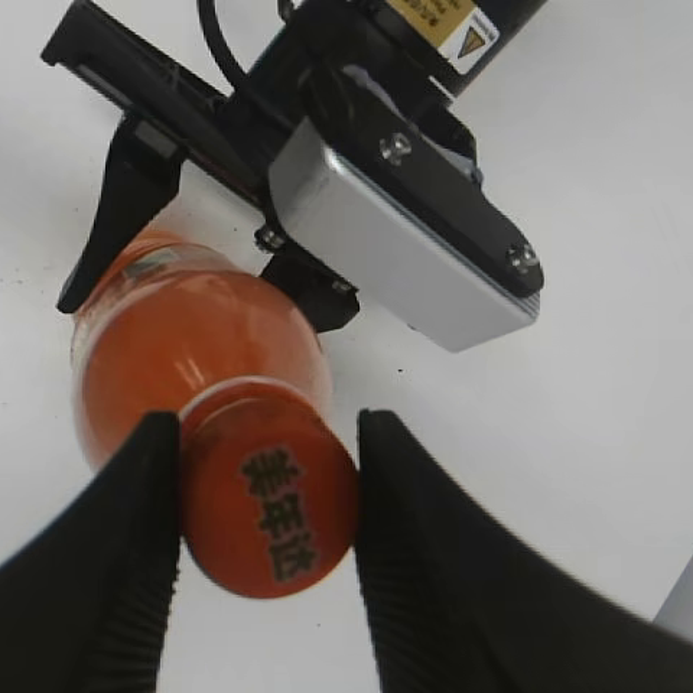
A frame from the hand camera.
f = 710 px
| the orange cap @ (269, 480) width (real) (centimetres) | 2.7 |
